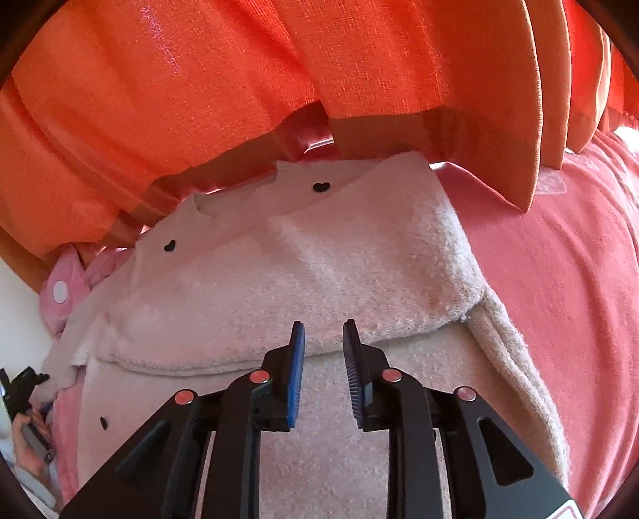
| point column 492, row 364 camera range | 0.136 metres. |
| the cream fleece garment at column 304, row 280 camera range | 0.236 metres. |
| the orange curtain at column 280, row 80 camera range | 0.230 metres. |
